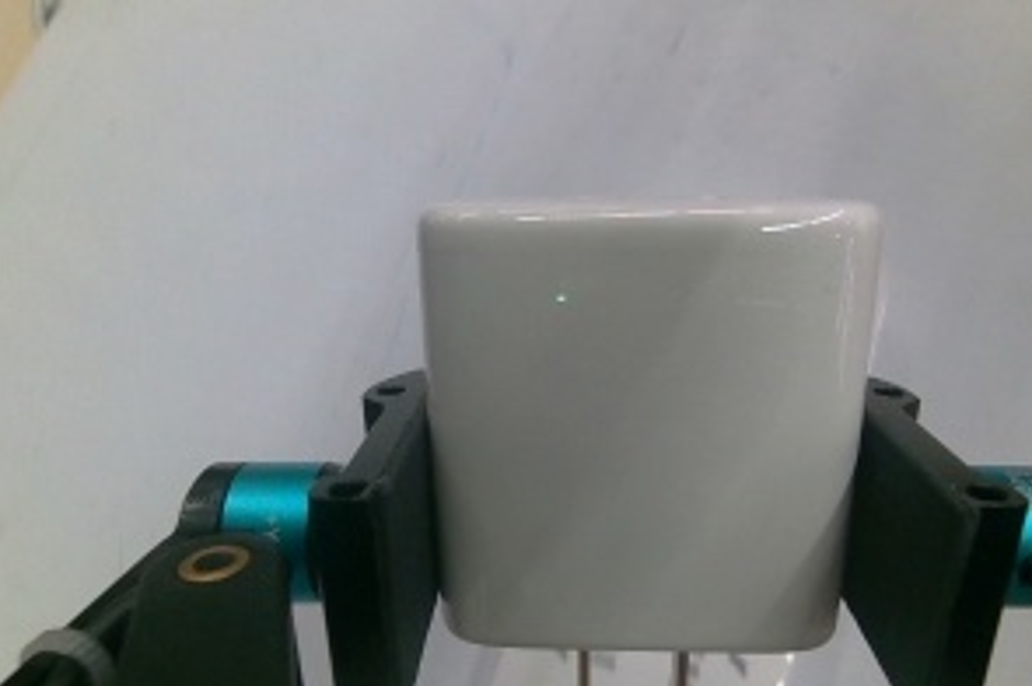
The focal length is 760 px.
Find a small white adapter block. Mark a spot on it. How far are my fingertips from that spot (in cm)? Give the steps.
Where the fingertips would meet: pixel (632, 463), depth ≈ 11.2 cm
Small white adapter block: pixel (648, 334), depth ≈ 8.1 cm
Ahead = object depth - fingertip depth = 8.1 - 11.2 = -3.1 cm
Right of the fingertips ≈ -0.1 cm
Down from the fingertips ≈ -1.6 cm
Total distance = √(ahead² + right² + down²) = √((-3.1)² + (-0.1)² + (-1.6)²) = 3.5 cm
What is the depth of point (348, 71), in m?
0.327
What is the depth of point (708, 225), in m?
0.077
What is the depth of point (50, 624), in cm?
26.5
